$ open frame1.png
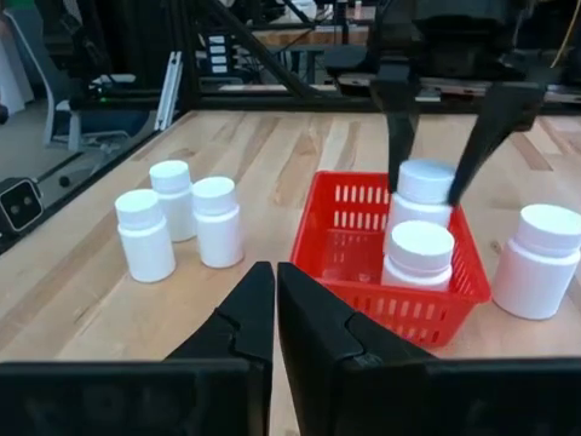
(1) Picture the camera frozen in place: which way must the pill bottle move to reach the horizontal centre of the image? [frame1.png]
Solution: left
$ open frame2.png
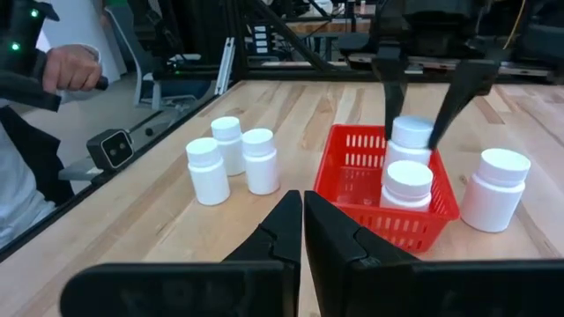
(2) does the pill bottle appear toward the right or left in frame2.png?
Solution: right
